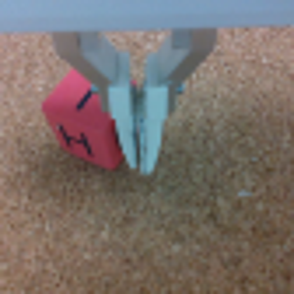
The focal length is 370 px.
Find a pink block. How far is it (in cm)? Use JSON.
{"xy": [78, 120], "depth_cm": 16.2}
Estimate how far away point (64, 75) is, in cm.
23.2
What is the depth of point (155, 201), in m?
0.184
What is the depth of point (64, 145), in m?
0.191
